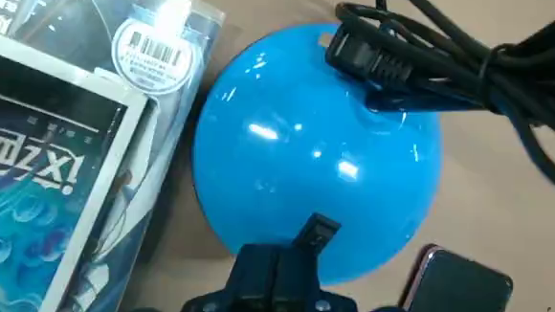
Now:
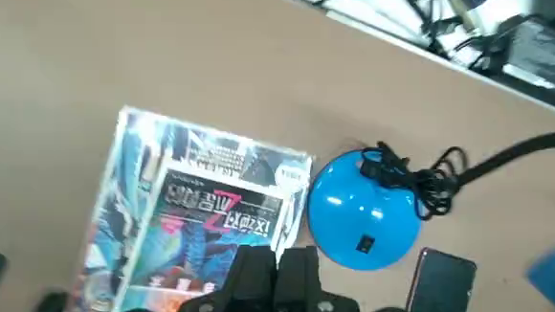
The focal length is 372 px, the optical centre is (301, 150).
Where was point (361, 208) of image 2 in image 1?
[316, 153]
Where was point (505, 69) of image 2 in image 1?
out of view
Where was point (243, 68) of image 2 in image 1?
out of view
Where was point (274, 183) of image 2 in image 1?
[108, 64]
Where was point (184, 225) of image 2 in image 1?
out of view
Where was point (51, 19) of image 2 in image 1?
out of view
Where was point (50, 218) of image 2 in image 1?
out of view
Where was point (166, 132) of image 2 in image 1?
out of view
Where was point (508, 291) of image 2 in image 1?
out of view
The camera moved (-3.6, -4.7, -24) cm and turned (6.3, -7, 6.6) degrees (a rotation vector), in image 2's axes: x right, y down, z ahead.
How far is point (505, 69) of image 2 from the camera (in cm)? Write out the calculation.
Match in image 1: out of view, so can't triangulate
Estimated depth: about 46.8 cm
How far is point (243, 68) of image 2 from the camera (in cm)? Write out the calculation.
Match in image 1: out of view, so can't triangulate
Estimated depth: about 42.1 cm
